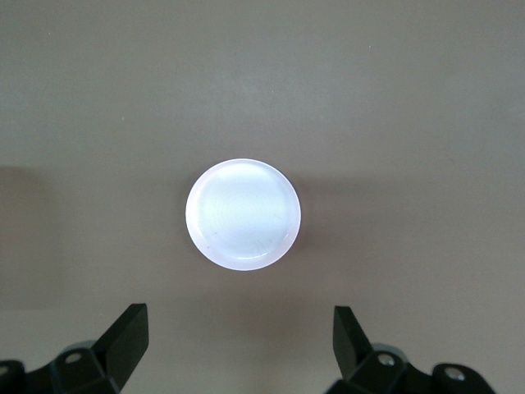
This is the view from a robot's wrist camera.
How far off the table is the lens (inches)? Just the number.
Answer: 20.4
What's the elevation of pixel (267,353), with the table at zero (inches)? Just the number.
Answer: 0.0
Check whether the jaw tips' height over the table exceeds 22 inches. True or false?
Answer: False
